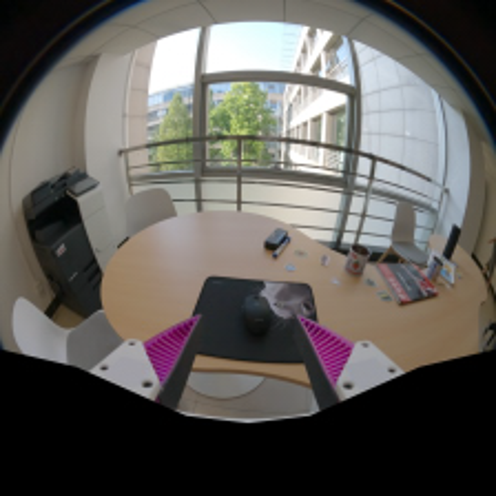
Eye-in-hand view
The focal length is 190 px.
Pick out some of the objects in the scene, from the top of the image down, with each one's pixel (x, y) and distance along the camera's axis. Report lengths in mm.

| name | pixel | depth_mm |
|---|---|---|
| white cabinet | [91, 204] | 1020 |
| white chair | [145, 209] | 1158 |
| white chair | [404, 246] | 1307 |
| mug | [359, 255] | 532 |
| small puzzle piece | [384, 295] | 486 |
| black computer mouse | [257, 317] | 387 |
| black mouse pad | [224, 333] | 396 |

